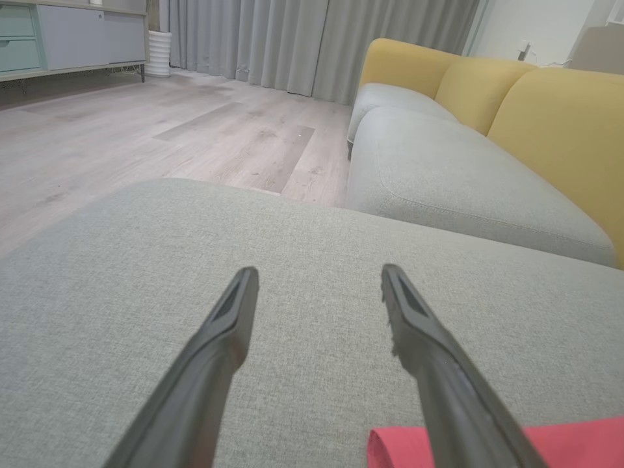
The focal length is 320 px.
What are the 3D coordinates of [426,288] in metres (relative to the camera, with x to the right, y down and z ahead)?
(0.112, 0.054, 0.309)

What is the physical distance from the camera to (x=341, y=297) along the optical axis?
0.279 meters

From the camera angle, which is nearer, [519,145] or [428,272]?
[428,272]

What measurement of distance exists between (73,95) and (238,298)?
2567 mm

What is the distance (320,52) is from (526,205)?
3.352 m

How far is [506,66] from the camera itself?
61.88 inches

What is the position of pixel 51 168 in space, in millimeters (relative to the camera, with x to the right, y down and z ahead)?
(-961, -244, 1165)

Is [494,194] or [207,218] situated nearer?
[207,218]

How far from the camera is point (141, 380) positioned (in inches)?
7.59

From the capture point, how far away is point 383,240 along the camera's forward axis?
0.384 meters

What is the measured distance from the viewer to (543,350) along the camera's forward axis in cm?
25.9

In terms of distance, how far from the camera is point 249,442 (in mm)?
173

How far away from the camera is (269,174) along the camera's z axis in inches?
58.39

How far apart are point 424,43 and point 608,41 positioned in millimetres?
2283

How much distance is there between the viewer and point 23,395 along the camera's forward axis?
0.575 feet

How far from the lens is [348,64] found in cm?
345.1

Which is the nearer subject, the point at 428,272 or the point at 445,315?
the point at 445,315

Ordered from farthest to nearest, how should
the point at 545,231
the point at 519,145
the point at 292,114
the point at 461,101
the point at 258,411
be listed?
the point at 292,114, the point at 461,101, the point at 519,145, the point at 545,231, the point at 258,411

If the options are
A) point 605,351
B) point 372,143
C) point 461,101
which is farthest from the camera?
point 461,101

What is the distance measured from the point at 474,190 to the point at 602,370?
50.4 centimetres

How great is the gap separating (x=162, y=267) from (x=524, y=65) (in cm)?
189.2

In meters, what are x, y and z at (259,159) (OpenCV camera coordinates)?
(-0.266, -0.374, 1.620)

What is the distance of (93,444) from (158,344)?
0.066 m
